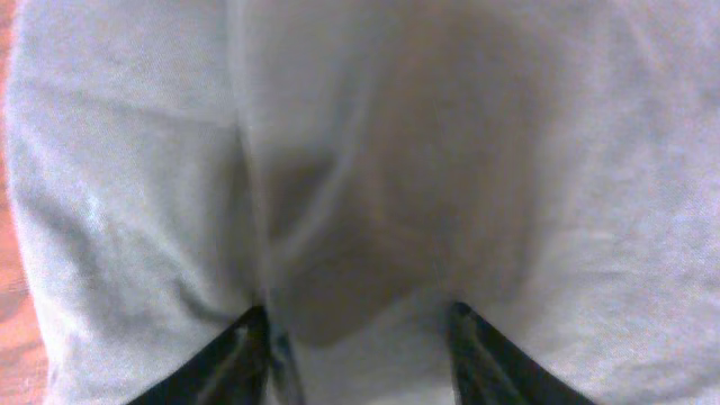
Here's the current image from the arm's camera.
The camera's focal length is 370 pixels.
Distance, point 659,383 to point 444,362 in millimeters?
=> 73 mm
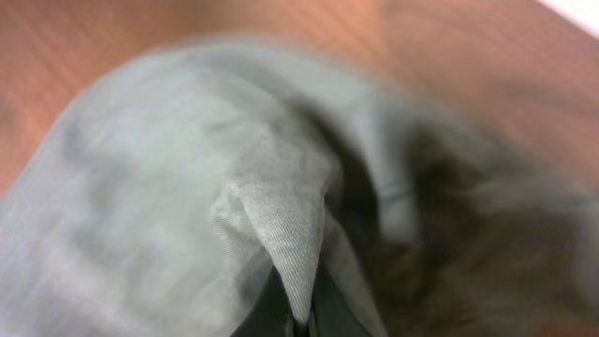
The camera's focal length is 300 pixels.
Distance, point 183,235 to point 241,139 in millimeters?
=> 61 mm
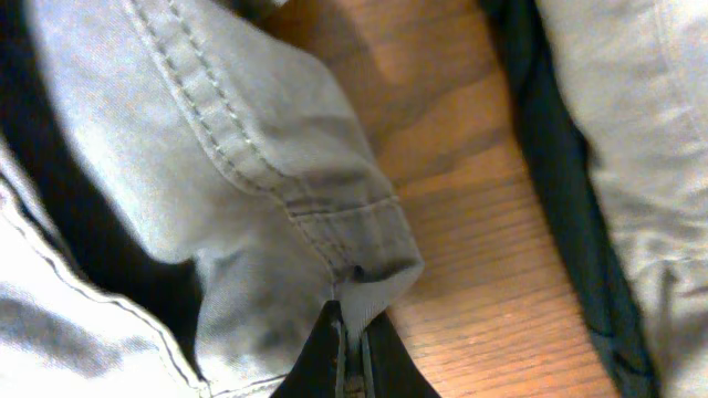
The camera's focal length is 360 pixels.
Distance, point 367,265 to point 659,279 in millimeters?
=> 89 mm
